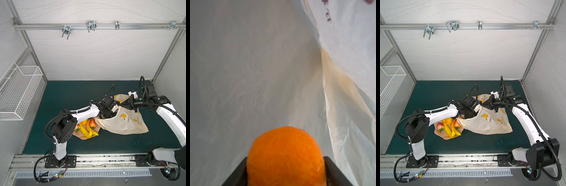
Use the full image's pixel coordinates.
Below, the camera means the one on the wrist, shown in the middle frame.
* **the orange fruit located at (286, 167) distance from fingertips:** 2.5 cm
